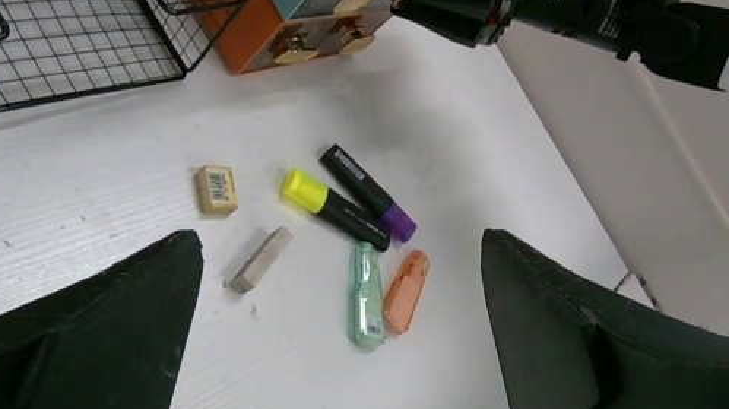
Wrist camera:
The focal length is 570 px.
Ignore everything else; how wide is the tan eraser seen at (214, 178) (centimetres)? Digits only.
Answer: 2.4
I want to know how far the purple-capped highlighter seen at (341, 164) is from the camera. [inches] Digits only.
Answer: 19.3
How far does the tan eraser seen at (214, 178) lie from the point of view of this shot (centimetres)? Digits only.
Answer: 40.0
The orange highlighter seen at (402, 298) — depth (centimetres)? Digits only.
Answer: 46.4
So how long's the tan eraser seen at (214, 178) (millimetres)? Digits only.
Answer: 35
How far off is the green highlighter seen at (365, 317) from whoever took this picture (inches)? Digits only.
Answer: 17.0
